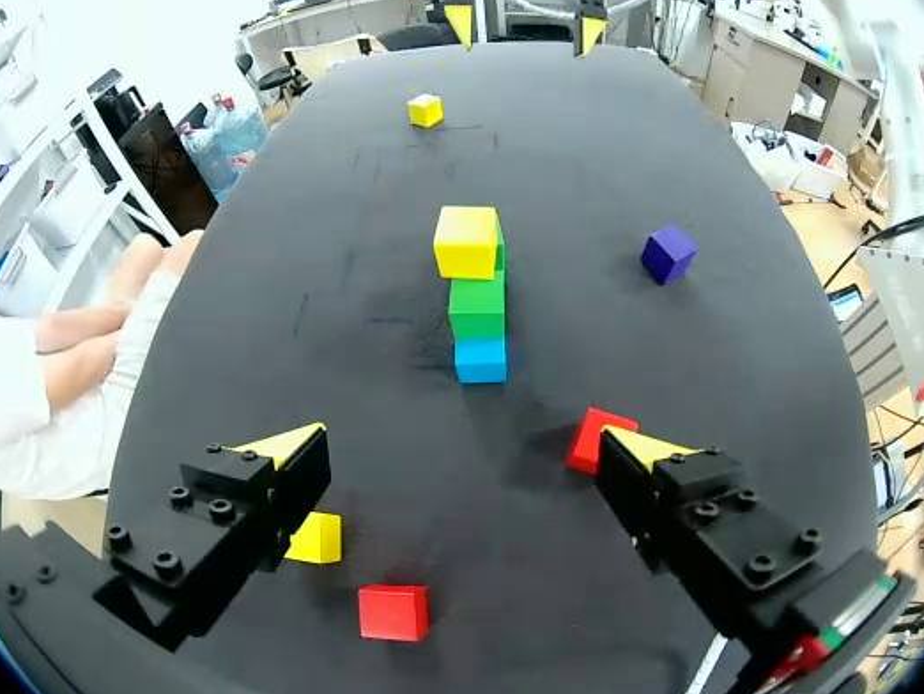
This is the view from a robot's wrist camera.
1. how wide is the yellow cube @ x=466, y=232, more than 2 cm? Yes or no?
Yes
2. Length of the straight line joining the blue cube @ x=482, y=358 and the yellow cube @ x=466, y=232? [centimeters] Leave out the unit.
7.4
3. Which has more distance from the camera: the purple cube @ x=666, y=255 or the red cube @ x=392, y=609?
purple cube
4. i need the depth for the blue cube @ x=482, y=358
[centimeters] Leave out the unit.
21.7
